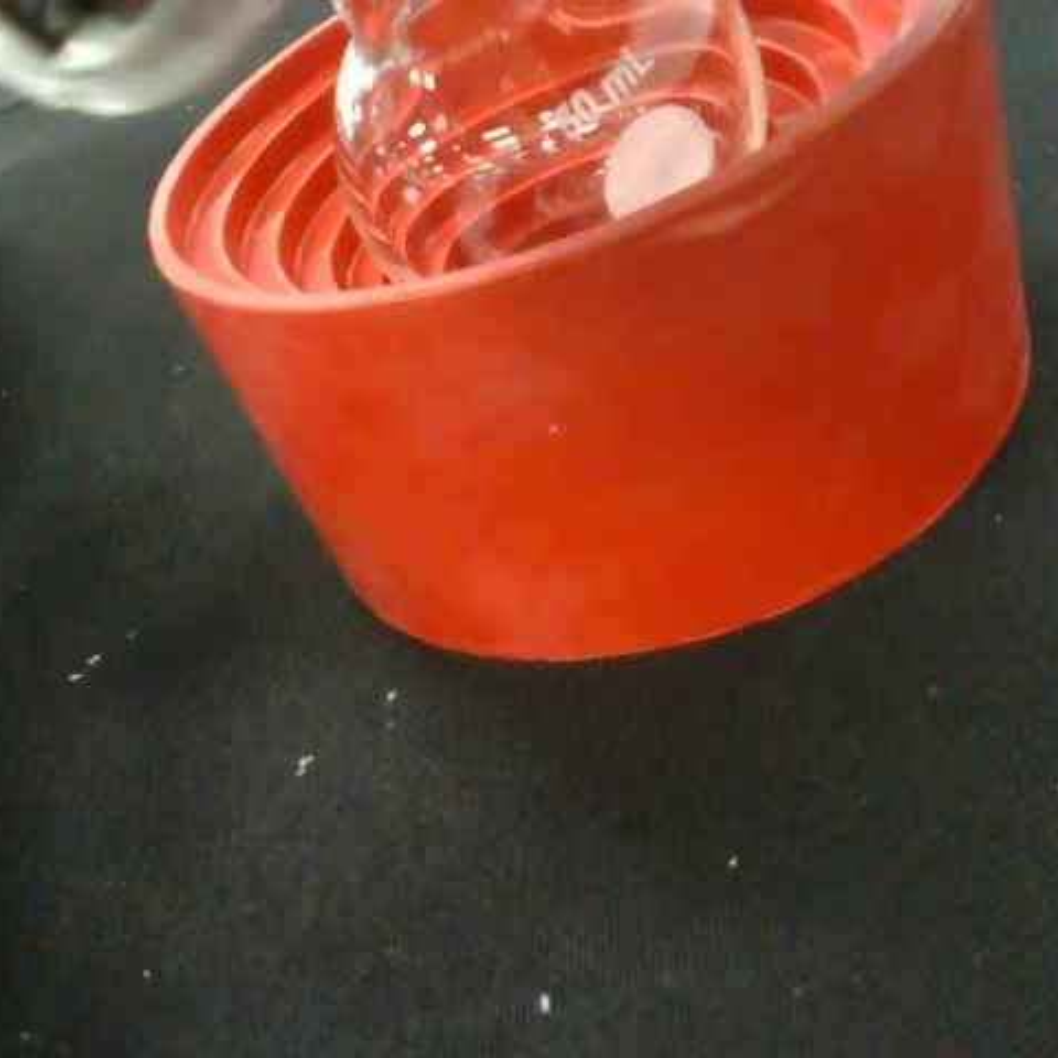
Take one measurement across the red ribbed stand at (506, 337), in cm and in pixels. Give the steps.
Real span: about 8.8 cm
Opposite edges: (214, 353), (1022, 310)
Span in pixels = sqrt((1022 - 214)^2 + (353 - 310)^2) = 809 px
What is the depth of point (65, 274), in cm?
28.8
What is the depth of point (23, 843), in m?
0.161
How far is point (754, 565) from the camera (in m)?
0.138
